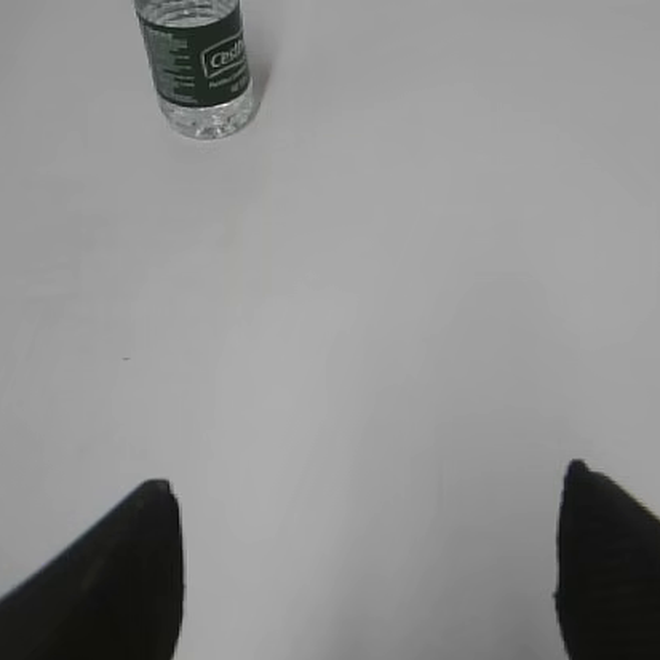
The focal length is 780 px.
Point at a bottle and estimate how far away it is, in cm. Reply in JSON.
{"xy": [197, 63], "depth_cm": 46.3}
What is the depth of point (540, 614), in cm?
33.6
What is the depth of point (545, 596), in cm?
34.0
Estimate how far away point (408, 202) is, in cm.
48.0
